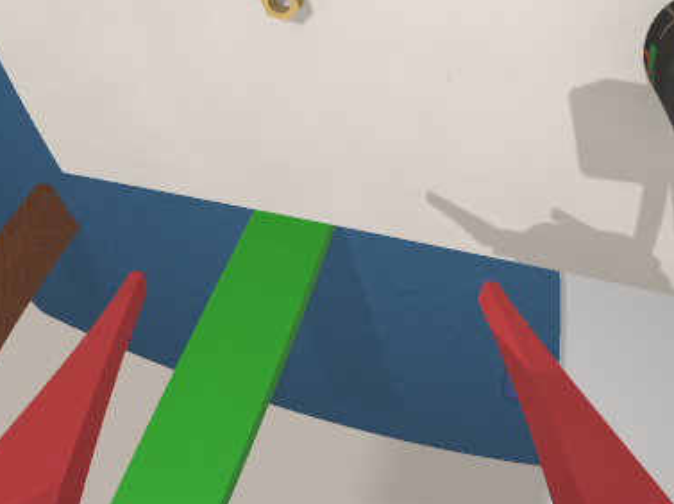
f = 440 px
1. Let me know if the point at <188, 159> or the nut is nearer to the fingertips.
nut
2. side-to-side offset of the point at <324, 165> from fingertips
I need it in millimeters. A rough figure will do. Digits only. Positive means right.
14
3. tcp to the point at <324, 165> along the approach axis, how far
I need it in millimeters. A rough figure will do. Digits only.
152
